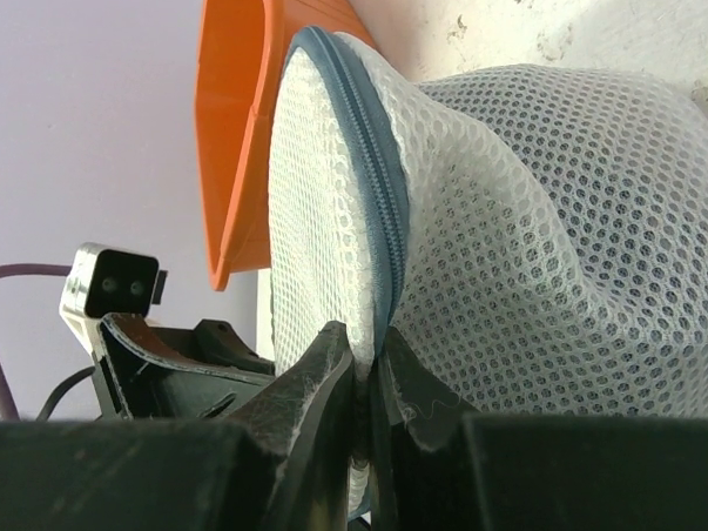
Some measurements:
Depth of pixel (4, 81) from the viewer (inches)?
about 28 in
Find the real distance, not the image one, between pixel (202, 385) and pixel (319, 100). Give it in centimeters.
about 16 cm
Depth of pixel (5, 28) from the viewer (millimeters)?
about 709 mm
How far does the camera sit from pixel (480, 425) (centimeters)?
about 3 cm
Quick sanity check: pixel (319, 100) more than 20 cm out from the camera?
no
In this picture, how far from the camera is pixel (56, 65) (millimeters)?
about 731 mm
